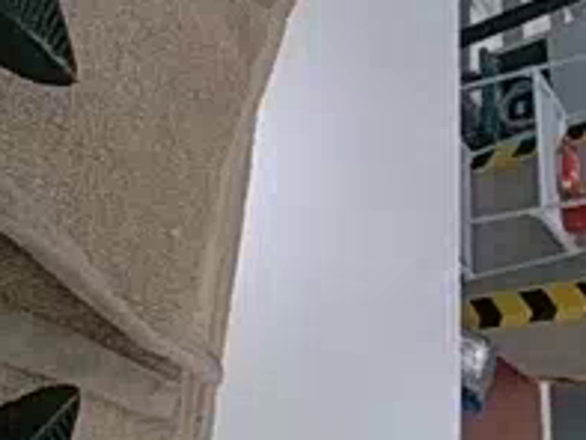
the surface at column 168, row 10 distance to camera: 30 cm
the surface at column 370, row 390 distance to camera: 38 cm
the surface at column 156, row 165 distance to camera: 27 cm
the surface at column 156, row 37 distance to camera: 29 cm
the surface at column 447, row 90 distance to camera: 57 cm
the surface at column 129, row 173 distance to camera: 26 cm
